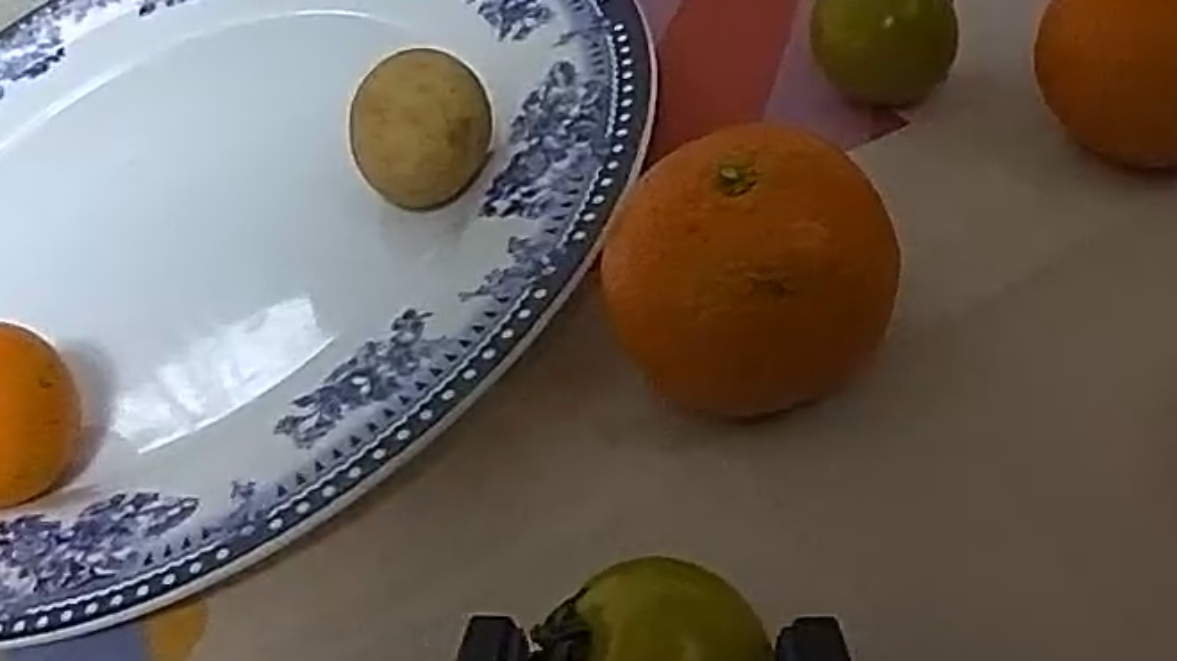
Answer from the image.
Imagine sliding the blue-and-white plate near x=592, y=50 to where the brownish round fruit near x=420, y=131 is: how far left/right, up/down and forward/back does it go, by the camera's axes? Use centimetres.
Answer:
left by 2.8, then down by 2.0, then back by 2.1
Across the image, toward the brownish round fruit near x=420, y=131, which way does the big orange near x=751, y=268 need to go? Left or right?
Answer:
left
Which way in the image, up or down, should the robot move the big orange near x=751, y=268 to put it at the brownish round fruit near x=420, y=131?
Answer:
up
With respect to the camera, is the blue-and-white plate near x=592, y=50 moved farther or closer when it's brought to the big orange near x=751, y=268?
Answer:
closer
